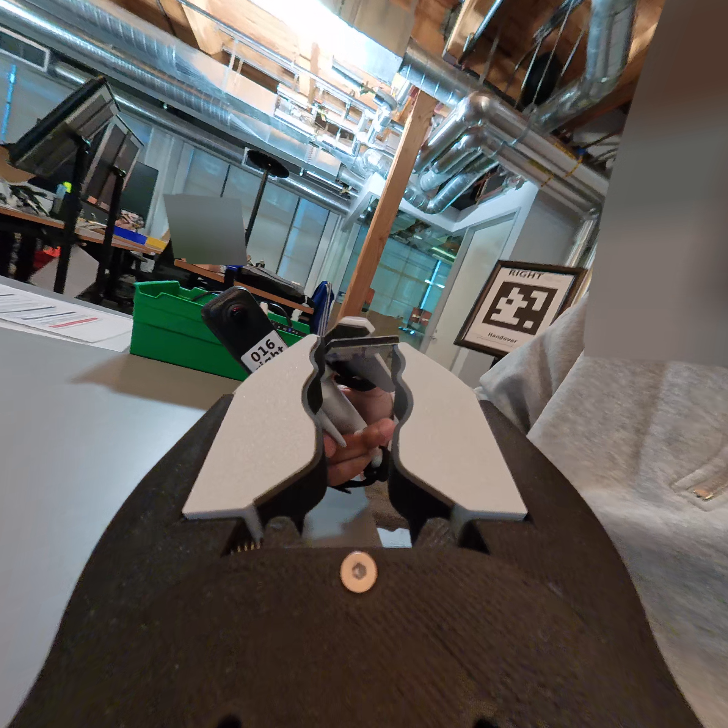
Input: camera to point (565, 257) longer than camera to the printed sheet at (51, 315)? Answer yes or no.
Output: yes
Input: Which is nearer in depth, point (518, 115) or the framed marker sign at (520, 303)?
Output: the framed marker sign at (520, 303)
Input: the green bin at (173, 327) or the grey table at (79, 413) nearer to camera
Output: the grey table
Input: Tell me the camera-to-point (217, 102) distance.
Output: about 4262 millimetres
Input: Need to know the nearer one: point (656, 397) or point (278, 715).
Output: point (278, 715)
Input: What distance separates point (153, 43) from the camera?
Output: about 3522 millimetres
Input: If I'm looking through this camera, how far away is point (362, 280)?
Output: about 2953 millimetres
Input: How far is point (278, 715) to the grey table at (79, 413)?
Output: about 345 millimetres
